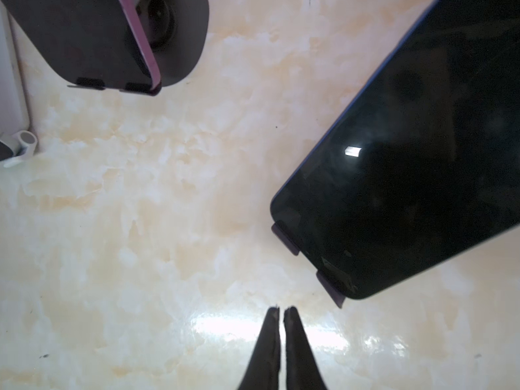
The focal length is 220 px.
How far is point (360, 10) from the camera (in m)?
0.144
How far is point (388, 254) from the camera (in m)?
0.102
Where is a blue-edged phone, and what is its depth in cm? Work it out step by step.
Pixel: (446, 149)
Opposite edges: (401, 40), (494, 236)
Apparent size = sqrt((494 - 401)^2 + (236 - 40)^2) = 217 px
Physical size ≈ 7.3 cm
Distance from the camera = focal length * physical size / apparent size = 220 * 7.3 / 217 = 7.4 cm
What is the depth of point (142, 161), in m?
0.170
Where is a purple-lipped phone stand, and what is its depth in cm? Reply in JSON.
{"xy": [329, 286], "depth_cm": 12.3}
